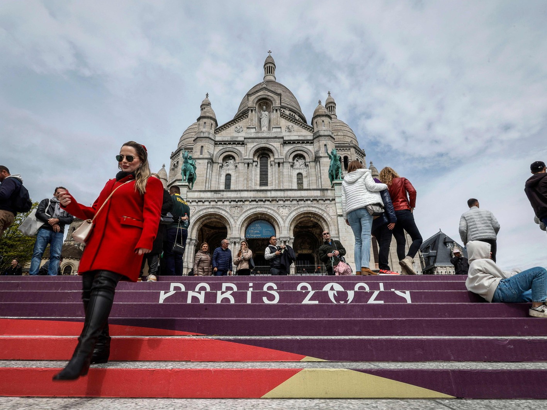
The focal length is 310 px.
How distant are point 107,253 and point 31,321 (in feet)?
6.30

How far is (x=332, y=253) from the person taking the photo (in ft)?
23.8

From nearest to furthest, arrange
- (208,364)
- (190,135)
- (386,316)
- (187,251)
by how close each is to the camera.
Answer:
(208,364) < (386,316) < (187,251) < (190,135)

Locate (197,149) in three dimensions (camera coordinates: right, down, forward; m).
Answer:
(-5.98, -4.41, 24.70)

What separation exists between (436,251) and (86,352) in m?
38.5

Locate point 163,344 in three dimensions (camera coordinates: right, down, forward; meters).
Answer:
(-0.98, 1.24, 2.78)

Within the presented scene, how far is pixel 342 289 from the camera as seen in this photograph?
4.61 metres

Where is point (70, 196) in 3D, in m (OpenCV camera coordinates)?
(-1.75, -0.07, 2.70)

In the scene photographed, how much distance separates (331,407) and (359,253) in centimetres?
392

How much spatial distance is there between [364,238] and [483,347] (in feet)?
9.37

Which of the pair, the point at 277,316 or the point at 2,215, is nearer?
the point at 277,316

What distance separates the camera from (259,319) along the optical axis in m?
3.27

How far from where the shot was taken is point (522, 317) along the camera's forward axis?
3.31 meters

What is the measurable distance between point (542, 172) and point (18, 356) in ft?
25.5

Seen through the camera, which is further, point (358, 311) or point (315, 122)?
point (315, 122)

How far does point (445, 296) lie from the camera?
418 centimetres

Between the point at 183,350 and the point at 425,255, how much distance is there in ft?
107

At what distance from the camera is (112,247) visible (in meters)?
2.58

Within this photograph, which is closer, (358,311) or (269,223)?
(358,311)

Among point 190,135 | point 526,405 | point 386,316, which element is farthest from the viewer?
point 190,135

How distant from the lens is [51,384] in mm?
2258

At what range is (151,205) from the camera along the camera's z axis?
2.76 m

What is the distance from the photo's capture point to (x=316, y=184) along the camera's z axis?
931 inches
